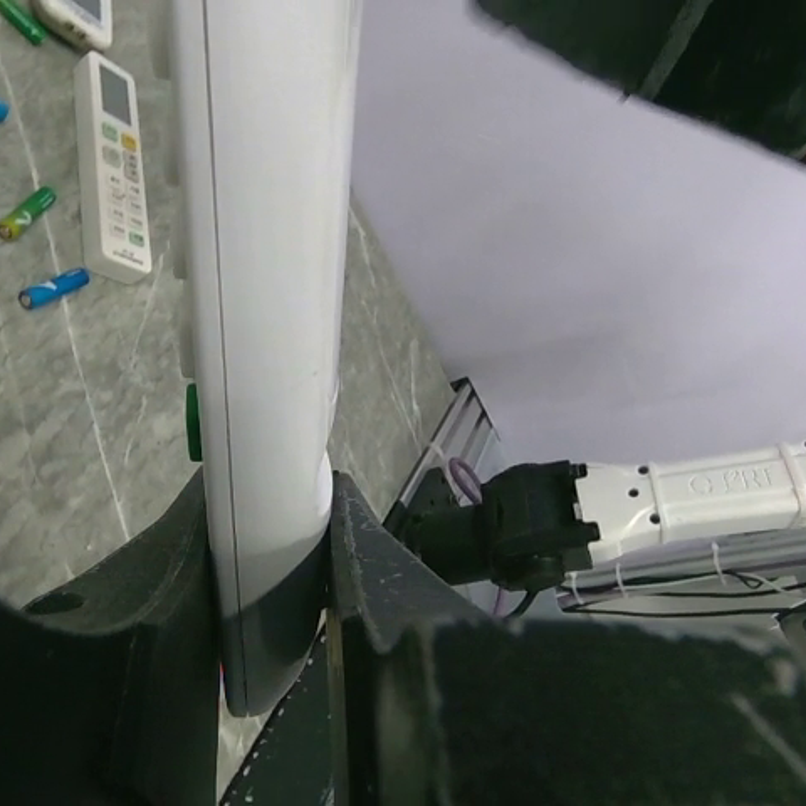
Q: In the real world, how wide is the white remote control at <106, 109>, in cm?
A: 3.9 cm
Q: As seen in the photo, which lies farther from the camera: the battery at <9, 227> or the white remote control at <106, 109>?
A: The white remote control is further.
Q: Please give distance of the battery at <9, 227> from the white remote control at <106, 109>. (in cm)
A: Approximately 11.7 cm.
